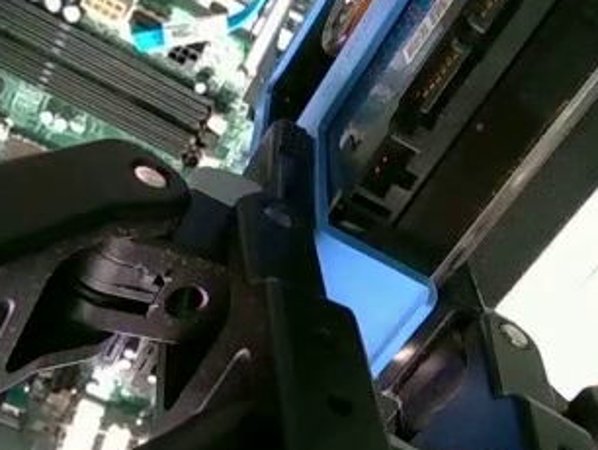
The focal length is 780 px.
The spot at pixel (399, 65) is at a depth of 0.139 metres.
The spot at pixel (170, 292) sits 0.109 metres from the camera.
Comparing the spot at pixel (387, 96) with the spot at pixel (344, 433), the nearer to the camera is the spot at pixel (344, 433).
